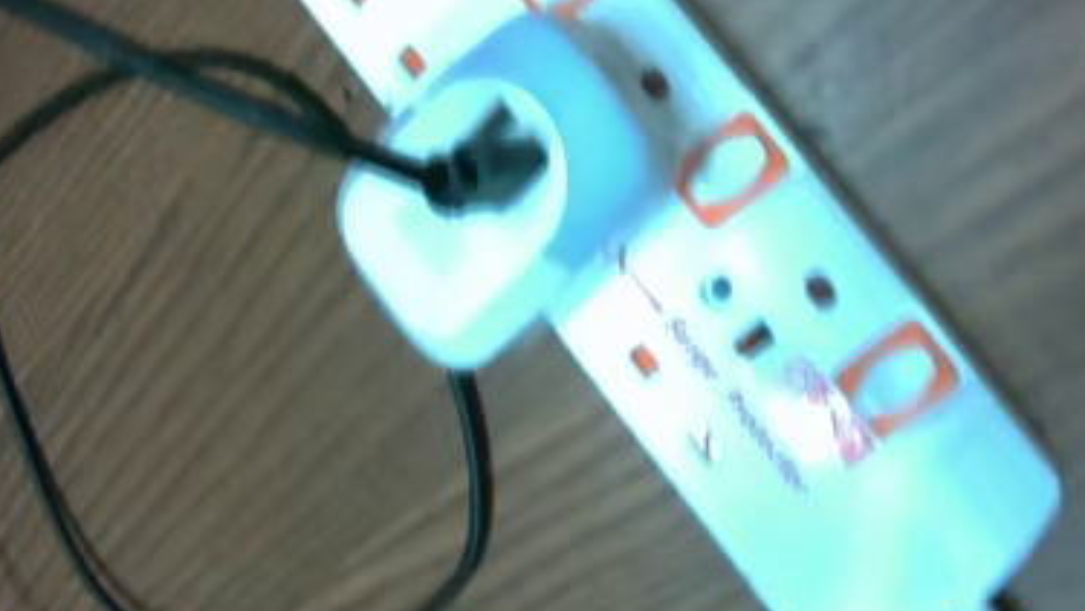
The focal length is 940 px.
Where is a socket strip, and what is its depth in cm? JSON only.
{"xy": [843, 450], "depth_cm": 19.2}
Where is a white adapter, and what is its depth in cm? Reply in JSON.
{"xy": [470, 273], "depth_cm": 18.3}
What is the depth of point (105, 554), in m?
0.333
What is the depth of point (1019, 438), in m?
0.187
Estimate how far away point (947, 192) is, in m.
0.199
